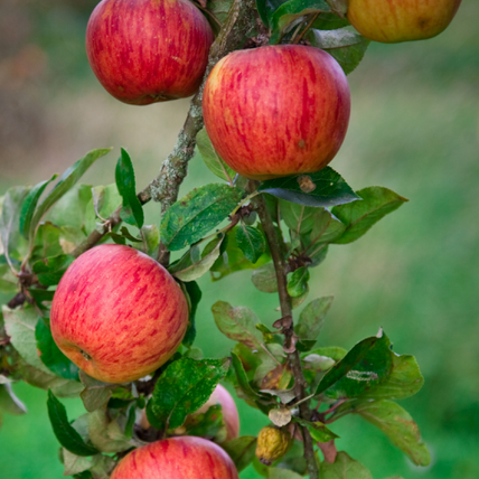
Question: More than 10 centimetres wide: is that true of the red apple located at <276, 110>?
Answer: nope

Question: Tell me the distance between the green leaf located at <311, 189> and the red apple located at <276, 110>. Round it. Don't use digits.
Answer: five centimetres

